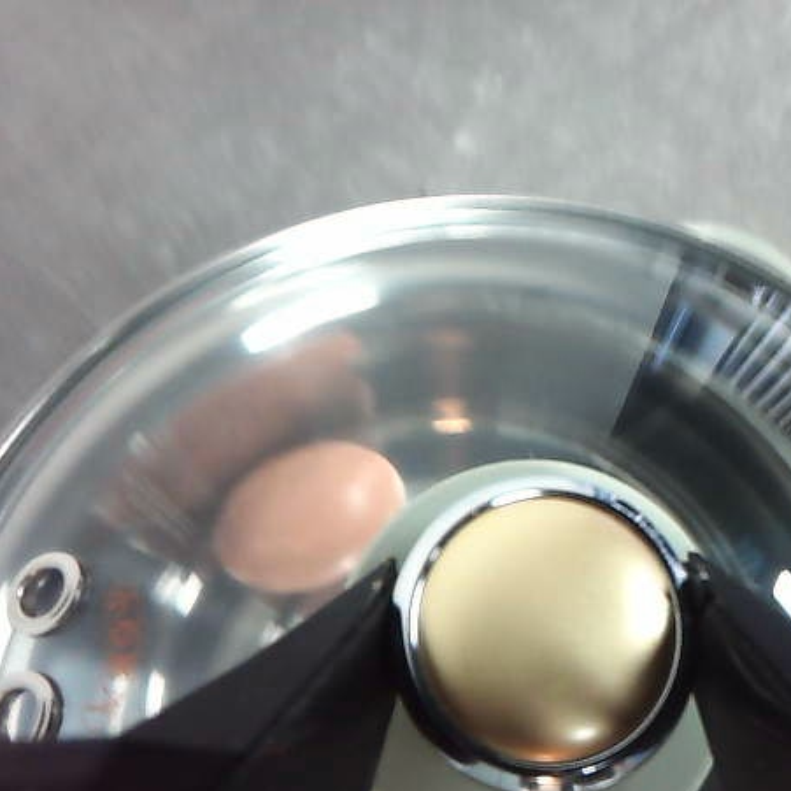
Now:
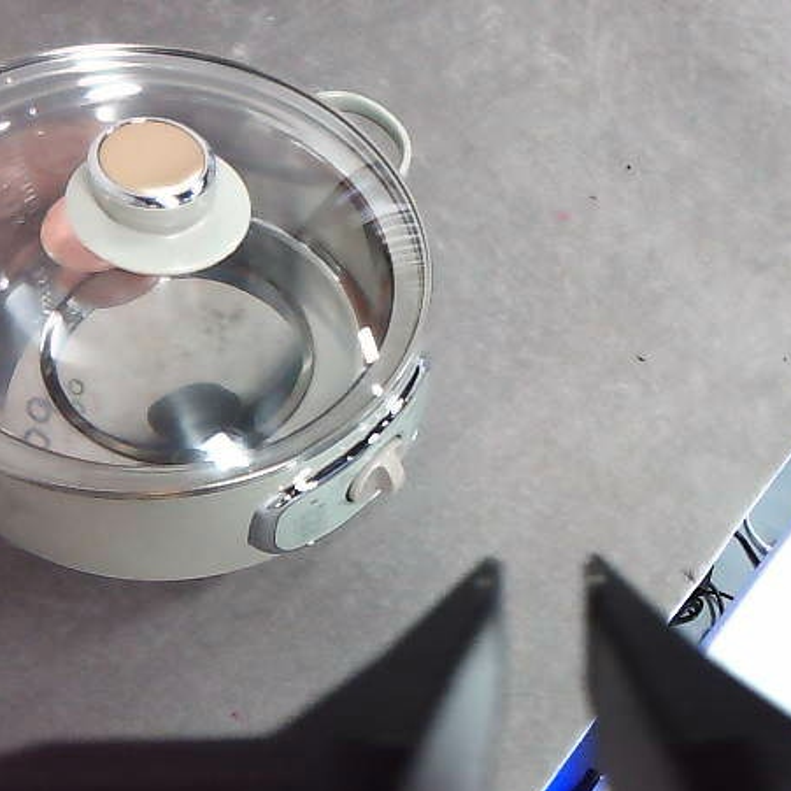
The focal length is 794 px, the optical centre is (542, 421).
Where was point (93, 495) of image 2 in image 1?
out of view
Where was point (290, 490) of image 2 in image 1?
out of view
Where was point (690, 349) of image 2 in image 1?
out of view
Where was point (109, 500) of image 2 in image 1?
out of view
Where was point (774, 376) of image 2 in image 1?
out of view
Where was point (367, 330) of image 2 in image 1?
hidden
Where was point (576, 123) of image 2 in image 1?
out of view
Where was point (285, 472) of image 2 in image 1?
out of view
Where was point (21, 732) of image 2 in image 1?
out of view
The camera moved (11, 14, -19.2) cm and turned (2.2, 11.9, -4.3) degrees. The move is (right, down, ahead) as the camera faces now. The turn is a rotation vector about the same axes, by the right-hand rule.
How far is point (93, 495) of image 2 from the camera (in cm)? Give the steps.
Same point in image 1: out of view, so can't triangulate
Depth ~ 30.6 cm
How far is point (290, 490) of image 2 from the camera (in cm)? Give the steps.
Same point in image 1: out of view, so can't triangulate
Depth ~ 33.9 cm
